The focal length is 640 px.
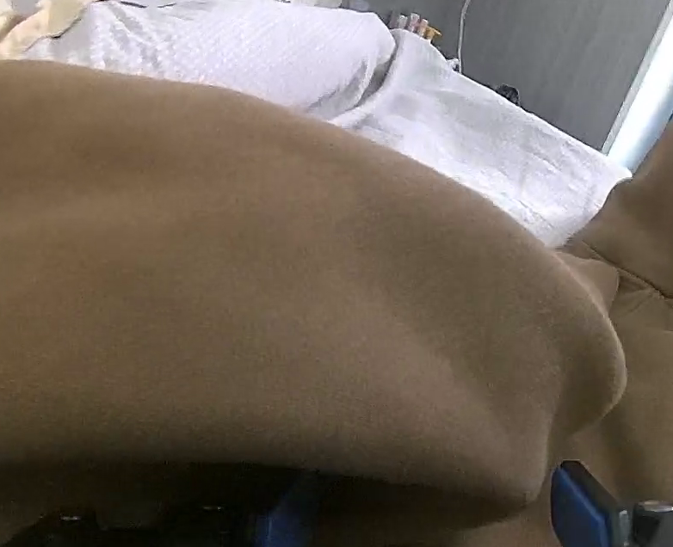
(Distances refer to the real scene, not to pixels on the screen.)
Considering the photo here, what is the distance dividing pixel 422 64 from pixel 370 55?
0.438ft

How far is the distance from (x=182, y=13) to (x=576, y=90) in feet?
3.869

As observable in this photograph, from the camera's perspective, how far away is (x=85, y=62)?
0.949 feet

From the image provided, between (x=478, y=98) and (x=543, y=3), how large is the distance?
0.825 m

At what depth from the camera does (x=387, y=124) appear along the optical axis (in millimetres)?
579

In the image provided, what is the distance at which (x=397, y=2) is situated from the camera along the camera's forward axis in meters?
1.315

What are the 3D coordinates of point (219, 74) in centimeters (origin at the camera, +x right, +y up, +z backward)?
(-7.3, 12.1, -37.7)

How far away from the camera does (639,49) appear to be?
1243mm

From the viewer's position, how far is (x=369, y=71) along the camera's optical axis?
1.977ft

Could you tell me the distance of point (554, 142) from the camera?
0.658 meters

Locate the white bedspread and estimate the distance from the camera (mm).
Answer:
(481, 128), 647 mm

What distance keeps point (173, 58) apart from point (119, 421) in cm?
27.8

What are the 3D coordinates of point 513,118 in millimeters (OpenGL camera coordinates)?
(188, 172, -674)

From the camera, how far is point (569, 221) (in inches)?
21.13

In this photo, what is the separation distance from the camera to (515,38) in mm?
1387
